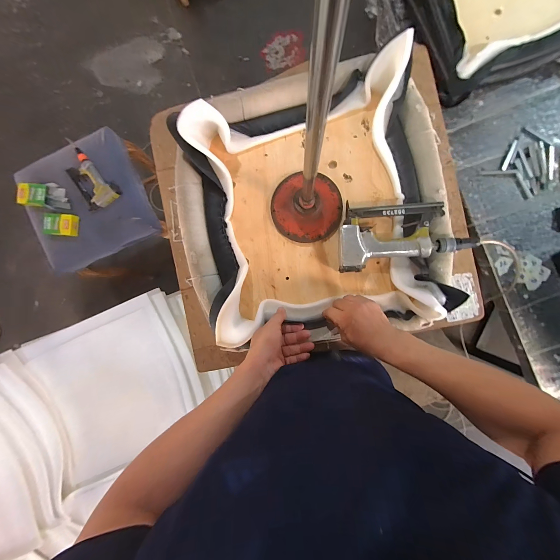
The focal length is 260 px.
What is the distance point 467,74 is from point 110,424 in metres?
1.647

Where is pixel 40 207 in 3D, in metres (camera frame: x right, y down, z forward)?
(-0.912, -0.277, 0.984)

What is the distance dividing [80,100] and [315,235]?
6.876ft

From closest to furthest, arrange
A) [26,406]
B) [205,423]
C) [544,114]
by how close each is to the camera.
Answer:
[205,423] < [544,114] < [26,406]

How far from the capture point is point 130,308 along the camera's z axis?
1.012m

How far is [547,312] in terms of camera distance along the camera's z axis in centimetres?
90.0

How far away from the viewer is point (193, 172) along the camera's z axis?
0.547 metres

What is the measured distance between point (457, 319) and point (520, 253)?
1.608 ft

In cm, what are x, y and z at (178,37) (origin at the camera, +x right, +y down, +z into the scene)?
(-66.0, -158.3, 168.2)

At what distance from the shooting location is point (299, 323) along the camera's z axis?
531 mm

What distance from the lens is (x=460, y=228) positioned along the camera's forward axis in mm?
564

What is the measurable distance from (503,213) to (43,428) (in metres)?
1.760

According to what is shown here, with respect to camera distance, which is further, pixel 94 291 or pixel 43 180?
pixel 94 291

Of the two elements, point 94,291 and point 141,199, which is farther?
point 94,291

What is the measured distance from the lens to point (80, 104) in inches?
66.70

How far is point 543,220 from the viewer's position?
0.819 metres

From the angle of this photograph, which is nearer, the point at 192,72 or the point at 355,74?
the point at 355,74

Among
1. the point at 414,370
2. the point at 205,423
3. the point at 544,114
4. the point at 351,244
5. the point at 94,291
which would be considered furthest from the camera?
the point at 94,291

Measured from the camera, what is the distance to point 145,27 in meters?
1.838

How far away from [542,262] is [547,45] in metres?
0.604

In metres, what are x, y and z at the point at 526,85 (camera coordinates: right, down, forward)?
(0.778, -0.613, 0.815)

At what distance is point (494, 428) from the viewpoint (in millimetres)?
344

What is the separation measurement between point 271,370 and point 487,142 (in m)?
0.999
